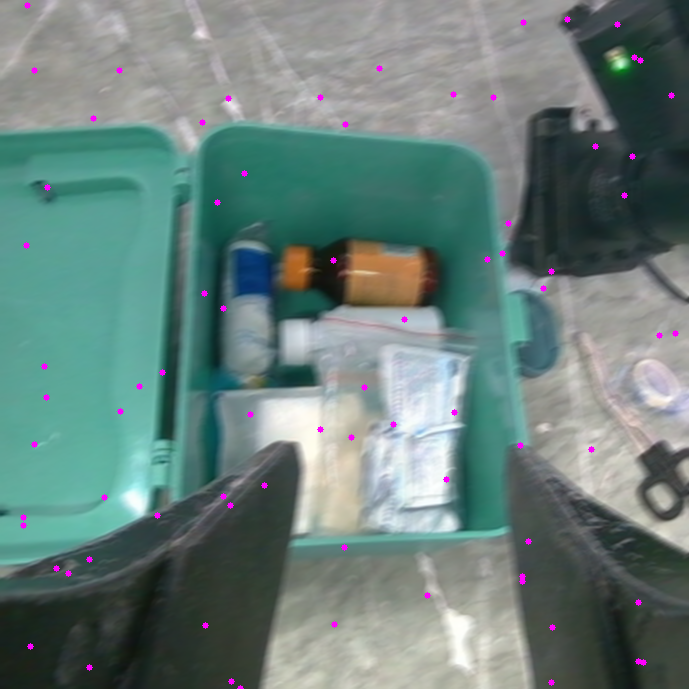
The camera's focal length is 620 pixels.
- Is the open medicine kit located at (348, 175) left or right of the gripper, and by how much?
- 0.049 m to the left
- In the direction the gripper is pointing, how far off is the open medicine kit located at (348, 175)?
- About 0.243 m
